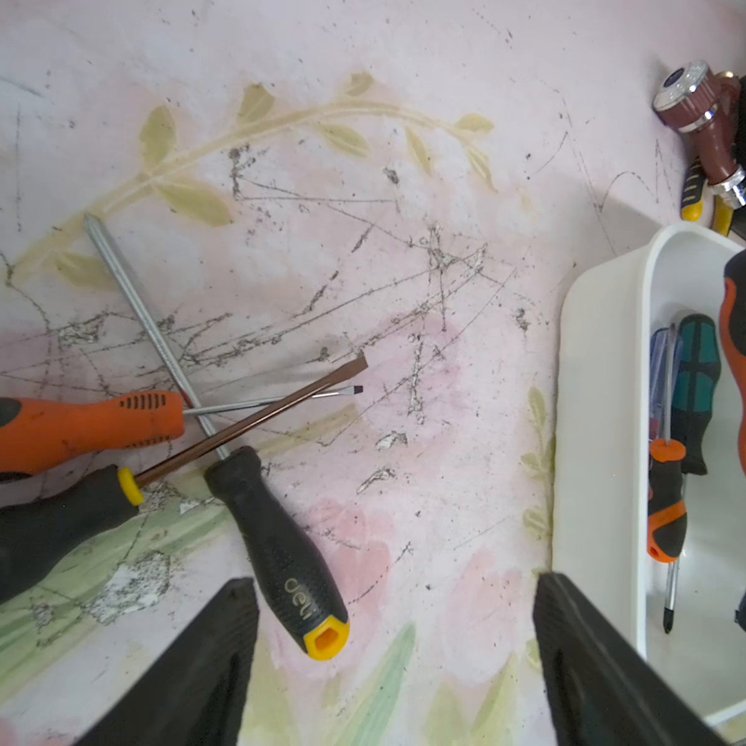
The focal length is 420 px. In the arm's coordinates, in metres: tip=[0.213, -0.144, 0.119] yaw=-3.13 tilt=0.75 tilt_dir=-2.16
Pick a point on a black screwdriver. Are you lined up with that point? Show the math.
Black screwdriver: at (285, 549)
Where the gripper would land if lowered straight down: (295, 520)
Gap right in the picture ≈ -0.004 m
Gap up in the picture ≈ -0.009 m
Picture right, in the arm's axes = (cos(yaw), sin(yaw)) = (cos(-3.13), sin(-3.13)) = (-1.000, -0.012)
Picture up, in the arm's axes = (-sin(yaw), cos(yaw)) = (0.012, -1.000)
Move = gap right × picture right + gap up × picture up = -0.004 × (-1.000, -0.012) + (-0.009) × (0.012, -1.000) = (0.004, 0.009) m
Target = tip + move = (0.213, -0.144) + (0.004, 0.009) = (0.217, -0.135) m
Distance to move = √(0.004² + 0.009²) = 0.010 m
Lined up (within 0.02 m)? 0.010 < 0.02, so yes
